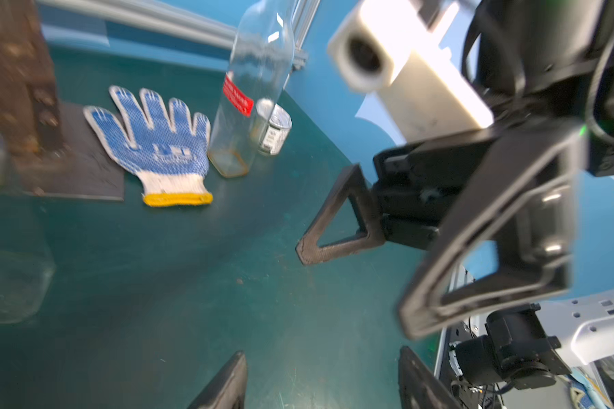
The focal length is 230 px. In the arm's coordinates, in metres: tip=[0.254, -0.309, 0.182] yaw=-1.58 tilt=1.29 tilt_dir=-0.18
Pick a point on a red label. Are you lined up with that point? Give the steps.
Red label: at (238, 97)
Spot straight below the gripper: below the image
Gap right in the image ≈ -0.090 m
Gap up in the image ≈ 0.262 m
Image right, in the arm's axes = (cos(yaw), sin(yaw)) = (cos(-1.58), sin(-1.58)) = (-0.009, -1.000)
Image up, in the arm's axes = (-sin(yaw), cos(yaw)) = (1.000, -0.009)
Move = gap right × image right + gap up × image up = -0.090 × (-0.009, -1.000) + 0.262 × (1.000, -0.009) = (0.263, 0.088) m
Goal = tip + move = (0.254, -0.309) + (0.263, 0.088) = (0.517, -0.221) m
Distance to move = √(0.263² + 0.088²) = 0.277 m
Lined up (within 0.02 m)? 0.277 ≥ 0.02, so no
